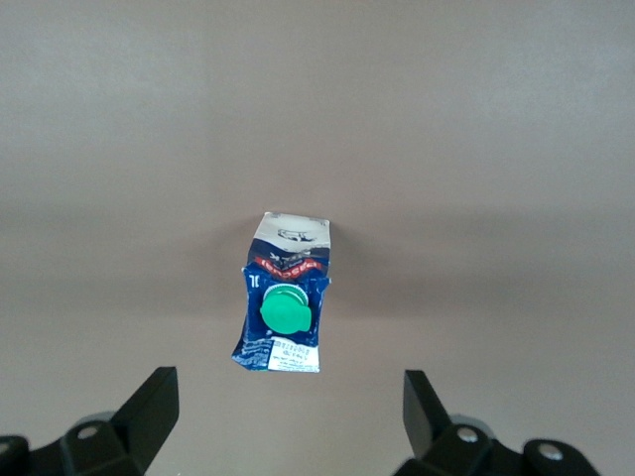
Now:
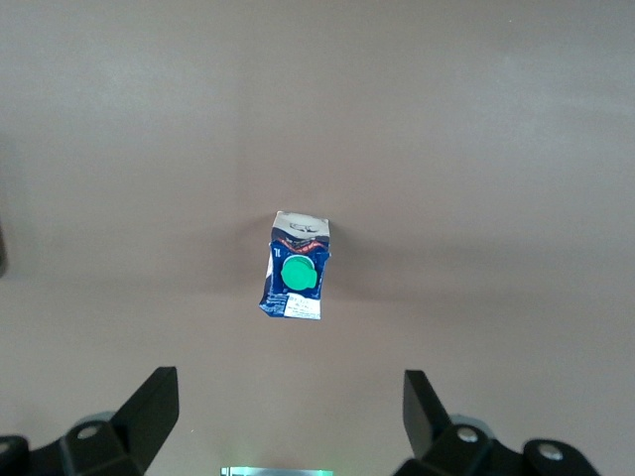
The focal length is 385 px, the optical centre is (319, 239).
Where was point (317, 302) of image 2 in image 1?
[314, 350]
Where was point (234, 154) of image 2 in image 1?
[206, 142]
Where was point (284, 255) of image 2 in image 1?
[264, 284]
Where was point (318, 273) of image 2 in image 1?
[314, 310]
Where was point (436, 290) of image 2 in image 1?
[467, 302]
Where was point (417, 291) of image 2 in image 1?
[444, 304]
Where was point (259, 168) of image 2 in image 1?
[238, 158]
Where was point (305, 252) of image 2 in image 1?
[294, 277]
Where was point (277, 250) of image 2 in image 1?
[254, 278]
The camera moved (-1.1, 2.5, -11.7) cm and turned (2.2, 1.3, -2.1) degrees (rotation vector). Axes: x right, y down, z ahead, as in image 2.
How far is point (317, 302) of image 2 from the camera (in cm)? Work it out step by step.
Match in image 1: (314, 350)
Lens distortion: small
Corrected for the turn = (314, 350) rotated by (-2.2, -1.3, 2.1) degrees = (301, 366)
Shift in y = 366 - 302 = 64 px
Pixels from centre = 366 - 239 = 127 px
Depth = (focal length * move down - pixels from centre * move ahead) / shift = (385 * 2.5 - 127 * (-11.7)) / 64 = (962.5 - (-1485.9)) / 64 = 2448.4 / 64 = 38.3 cm
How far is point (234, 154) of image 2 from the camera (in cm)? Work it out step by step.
Match in image 1: (206, 142)
Lens distortion: small
Corrected for the turn = (206, 142) rotated by (-2.2, -1.3, 2.1) degrees = (201, 153)
Shift in x = 201 - 234 = -33 px
Pixels from centre = 201 - 319 = -118 px
Depth = (focal length * move right - pixels from centre * move ahead) / shift = (385 * (-1.1) - (-118) * (-11.7)) / (-33) = (-423.5 - 1380.6) / (-33) = -1804.1 / (-33) = 54.7 cm
